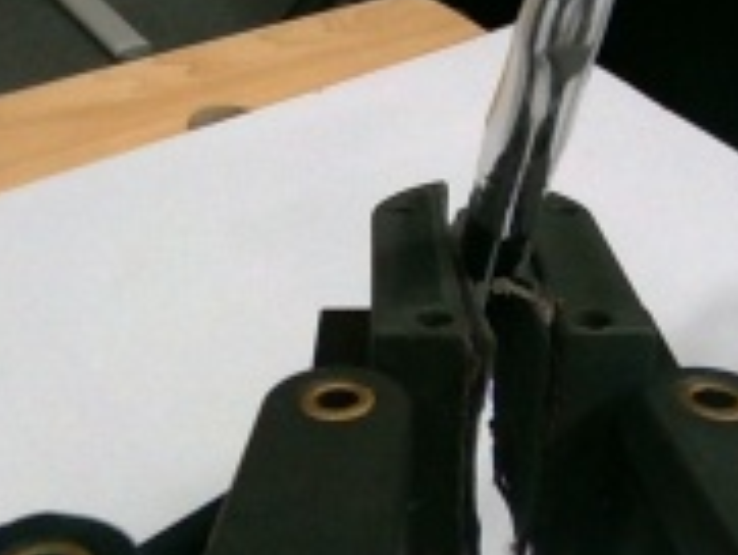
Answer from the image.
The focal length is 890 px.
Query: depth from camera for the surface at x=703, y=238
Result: 47.8 centimetres
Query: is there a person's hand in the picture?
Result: no, no hand in view.
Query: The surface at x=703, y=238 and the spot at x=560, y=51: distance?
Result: 43.6 centimetres
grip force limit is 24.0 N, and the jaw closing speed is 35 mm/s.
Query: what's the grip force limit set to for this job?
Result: the grip force limit is 24.0 N.
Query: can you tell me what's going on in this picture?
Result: a black two-jaw gripper is holding a shiny, silvery object upright over a white surface, with a light wooden edge behind it.
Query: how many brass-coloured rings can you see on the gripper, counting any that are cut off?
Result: there are three, with one only partly in view at the bottom left.
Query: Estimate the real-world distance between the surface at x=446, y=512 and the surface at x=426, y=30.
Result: 58.8 centimetres
